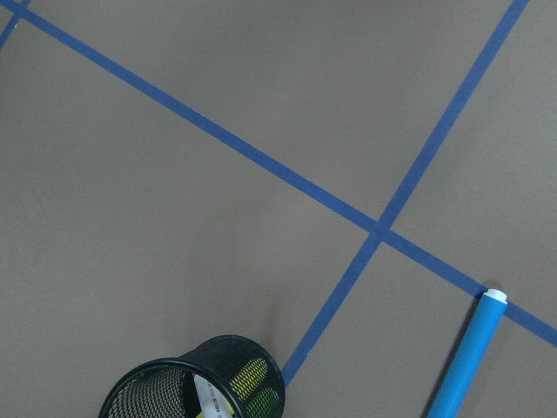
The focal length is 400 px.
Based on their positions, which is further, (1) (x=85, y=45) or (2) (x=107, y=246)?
(1) (x=85, y=45)

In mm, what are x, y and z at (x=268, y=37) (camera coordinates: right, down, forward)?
(-8, -142, 331)

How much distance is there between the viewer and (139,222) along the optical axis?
335 millimetres

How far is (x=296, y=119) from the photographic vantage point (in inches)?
12.47

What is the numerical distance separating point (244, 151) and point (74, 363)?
0.22m

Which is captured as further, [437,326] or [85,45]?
[85,45]

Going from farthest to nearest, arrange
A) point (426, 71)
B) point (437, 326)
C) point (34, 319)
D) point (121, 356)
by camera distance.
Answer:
point (34, 319)
point (121, 356)
point (426, 71)
point (437, 326)

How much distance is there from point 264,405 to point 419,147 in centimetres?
20.5

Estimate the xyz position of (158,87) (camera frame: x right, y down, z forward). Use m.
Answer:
(-0.103, -0.106, 0.347)

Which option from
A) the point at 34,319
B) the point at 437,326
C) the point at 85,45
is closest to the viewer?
the point at 437,326

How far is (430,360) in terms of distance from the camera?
27.5 centimetres

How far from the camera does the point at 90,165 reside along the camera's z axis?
13.87 inches

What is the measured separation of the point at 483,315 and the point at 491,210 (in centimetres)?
7.2

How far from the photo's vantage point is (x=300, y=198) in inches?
12.12

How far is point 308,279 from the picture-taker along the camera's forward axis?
299mm

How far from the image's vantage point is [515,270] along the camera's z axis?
0.27 meters

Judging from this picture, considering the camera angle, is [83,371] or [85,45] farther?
[85,45]

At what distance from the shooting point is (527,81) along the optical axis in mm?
284

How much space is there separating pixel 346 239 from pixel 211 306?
0.382ft

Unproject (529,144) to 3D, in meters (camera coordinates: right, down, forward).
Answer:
(0.173, -0.046, 0.278)

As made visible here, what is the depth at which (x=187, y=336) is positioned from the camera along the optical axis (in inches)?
12.35

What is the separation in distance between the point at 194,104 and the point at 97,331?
204 millimetres

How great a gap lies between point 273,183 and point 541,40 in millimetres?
217
